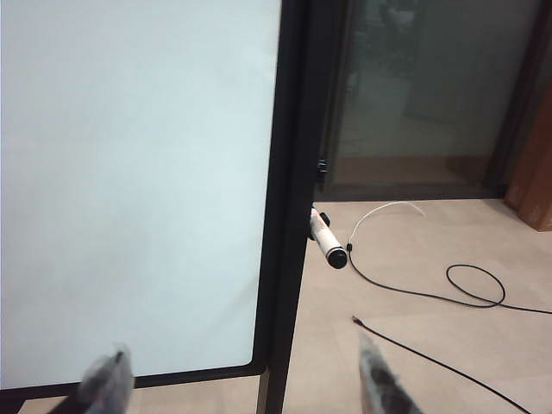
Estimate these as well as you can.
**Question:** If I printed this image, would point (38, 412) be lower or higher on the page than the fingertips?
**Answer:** lower

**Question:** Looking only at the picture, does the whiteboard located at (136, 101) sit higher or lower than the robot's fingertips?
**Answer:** higher

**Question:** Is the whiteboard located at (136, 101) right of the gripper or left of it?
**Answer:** left

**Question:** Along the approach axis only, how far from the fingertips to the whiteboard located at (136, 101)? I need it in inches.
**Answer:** 7.7 inches

